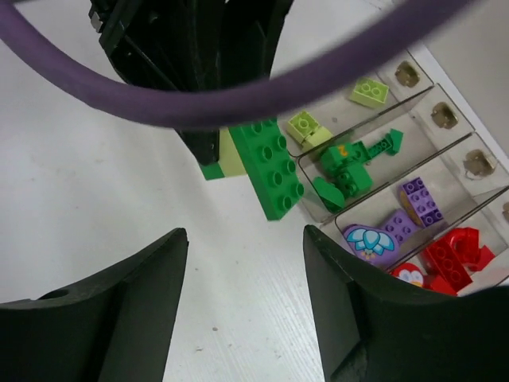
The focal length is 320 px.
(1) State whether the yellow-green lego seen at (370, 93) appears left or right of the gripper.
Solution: right
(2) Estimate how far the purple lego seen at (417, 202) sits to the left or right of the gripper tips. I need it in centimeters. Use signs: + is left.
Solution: -21.7
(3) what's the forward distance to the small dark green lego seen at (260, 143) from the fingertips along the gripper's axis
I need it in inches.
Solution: 2.2
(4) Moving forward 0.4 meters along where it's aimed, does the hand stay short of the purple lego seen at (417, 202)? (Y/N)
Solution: N
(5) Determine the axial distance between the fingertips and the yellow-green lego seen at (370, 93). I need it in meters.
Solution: 0.319
